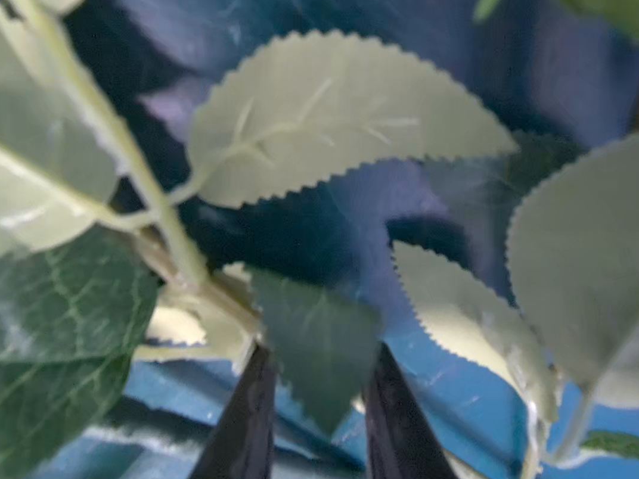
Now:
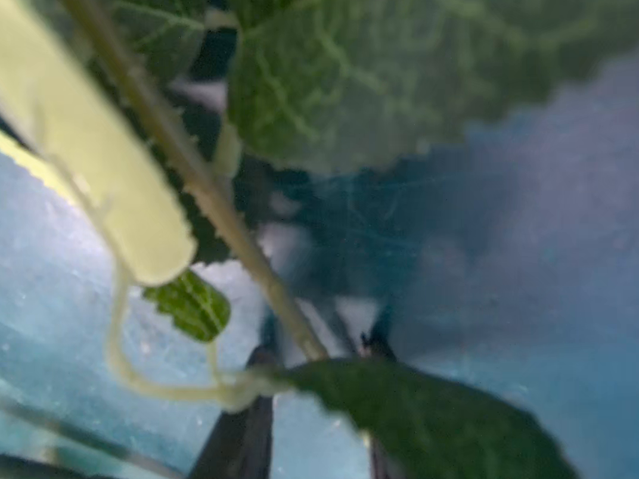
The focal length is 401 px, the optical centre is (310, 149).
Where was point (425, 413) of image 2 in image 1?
moved
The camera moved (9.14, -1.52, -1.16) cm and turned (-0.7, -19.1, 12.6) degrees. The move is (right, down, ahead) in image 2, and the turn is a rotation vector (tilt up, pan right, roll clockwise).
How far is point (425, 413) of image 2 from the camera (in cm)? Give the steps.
In image 1: it moved, so can't triangulate
Depth ≈ 6.9 cm
